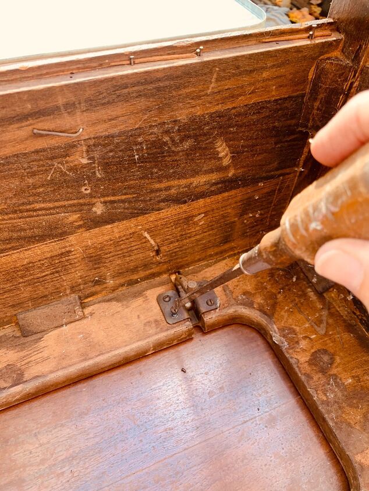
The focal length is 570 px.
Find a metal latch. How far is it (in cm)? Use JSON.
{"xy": [190, 306], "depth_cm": 39.0}
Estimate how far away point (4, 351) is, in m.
0.37
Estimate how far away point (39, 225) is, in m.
0.33
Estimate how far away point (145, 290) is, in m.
0.41
